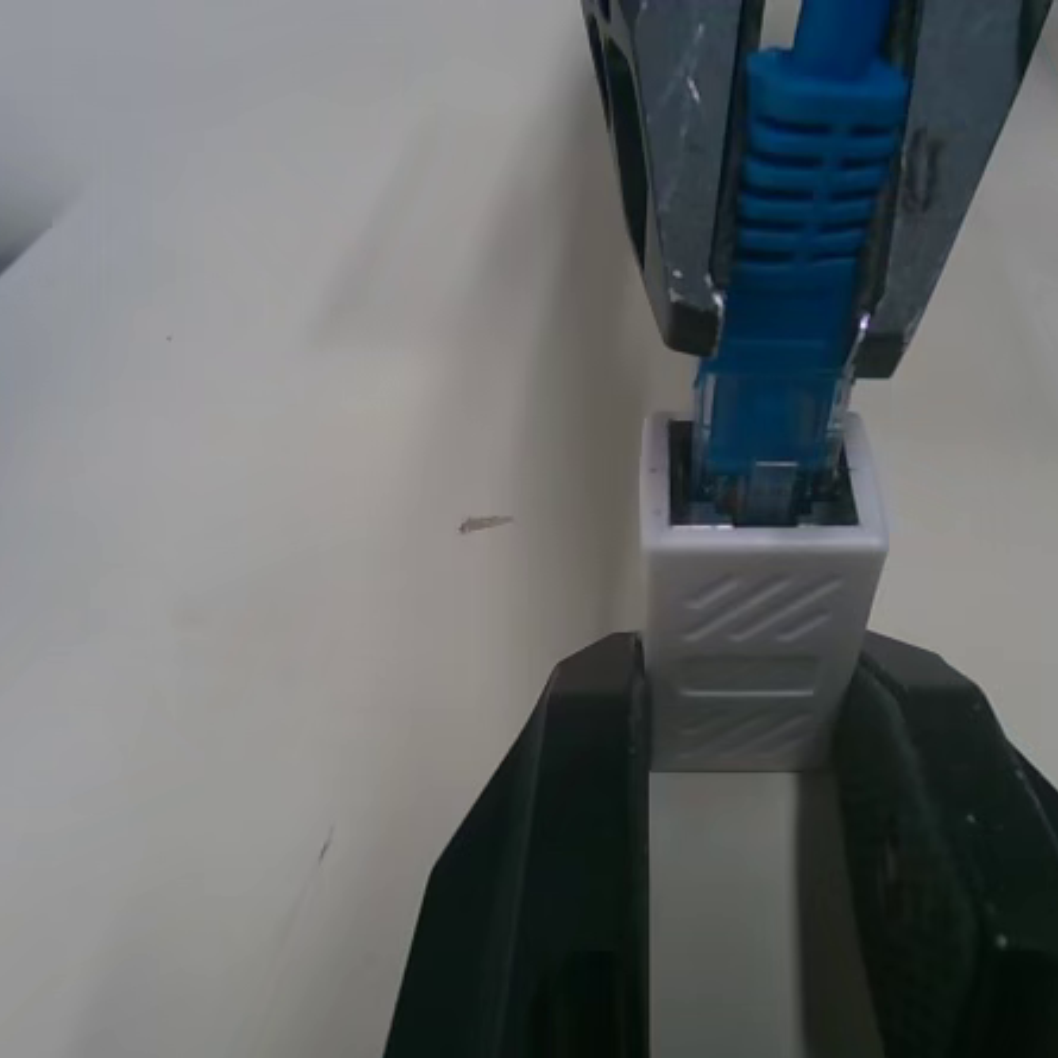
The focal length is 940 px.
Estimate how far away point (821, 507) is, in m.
0.080
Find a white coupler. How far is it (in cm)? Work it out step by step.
Location: (752, 628)
Endpoints: (647, 593), (873, 593)
Apparent size = 873 - 647 = 226 px
Actual size: about 1.9 cm
Distance from the camera = focal length * actual size / apparent size = 940 * 1.9 / 226 = 7.9 cm
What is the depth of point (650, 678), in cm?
8.7
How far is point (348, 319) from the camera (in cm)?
16.7
